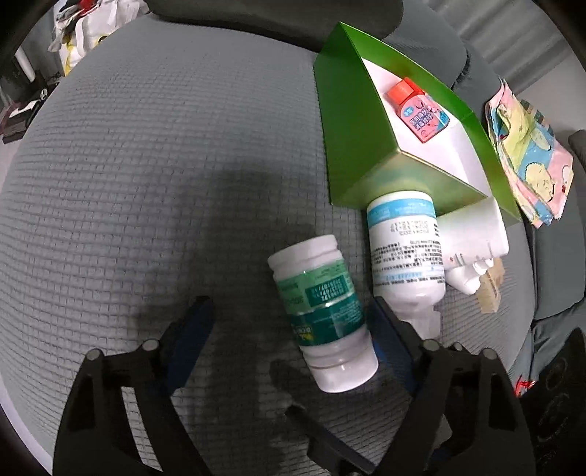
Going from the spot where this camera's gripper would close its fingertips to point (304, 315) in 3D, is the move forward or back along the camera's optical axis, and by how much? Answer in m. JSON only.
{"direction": "back", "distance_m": 0.028}

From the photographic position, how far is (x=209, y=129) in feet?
0.455

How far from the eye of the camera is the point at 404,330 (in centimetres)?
7.9

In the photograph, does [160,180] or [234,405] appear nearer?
[234,405]

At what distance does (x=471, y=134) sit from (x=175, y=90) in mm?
407

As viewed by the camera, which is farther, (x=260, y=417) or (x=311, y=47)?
(x=311, y=47)

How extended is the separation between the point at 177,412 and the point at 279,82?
272 mm

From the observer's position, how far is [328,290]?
0.335ft

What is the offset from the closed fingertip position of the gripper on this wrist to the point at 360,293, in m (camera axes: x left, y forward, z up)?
(-0.045, 0.015, -0.002)

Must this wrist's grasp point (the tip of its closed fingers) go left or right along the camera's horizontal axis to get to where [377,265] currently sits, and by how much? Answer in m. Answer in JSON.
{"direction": "right", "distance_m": 0.052}

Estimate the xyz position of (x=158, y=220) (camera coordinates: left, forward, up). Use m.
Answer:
(0.078, 0.111, 0.011)

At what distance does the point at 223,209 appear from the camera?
12.8cm

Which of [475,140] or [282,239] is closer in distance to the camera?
[282,239]

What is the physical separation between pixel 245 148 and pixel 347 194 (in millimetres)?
77

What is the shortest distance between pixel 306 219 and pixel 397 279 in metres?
0.069

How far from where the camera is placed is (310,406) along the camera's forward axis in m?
0.110

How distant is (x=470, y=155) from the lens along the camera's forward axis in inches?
10.22

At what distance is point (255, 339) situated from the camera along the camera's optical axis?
11.3 centimetres

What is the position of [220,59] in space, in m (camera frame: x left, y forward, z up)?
(0.076, 0.165, 0.182)

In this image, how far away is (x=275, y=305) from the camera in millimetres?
123

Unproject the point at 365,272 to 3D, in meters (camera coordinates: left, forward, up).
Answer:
(-0.050, 0.151, -0.024)

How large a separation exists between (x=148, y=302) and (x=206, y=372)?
0.048 metres

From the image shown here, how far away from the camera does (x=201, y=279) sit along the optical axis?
0.368 feet

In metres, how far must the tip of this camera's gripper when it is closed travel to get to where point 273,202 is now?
0.061

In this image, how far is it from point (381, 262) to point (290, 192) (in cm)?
7.5

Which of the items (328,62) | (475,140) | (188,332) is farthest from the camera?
(475,140)

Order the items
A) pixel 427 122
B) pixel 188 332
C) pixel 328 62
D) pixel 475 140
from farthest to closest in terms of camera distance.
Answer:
1. pixel 475 140
2. pixel 427 122
3. pixel 328 62
4. pixel 188 332
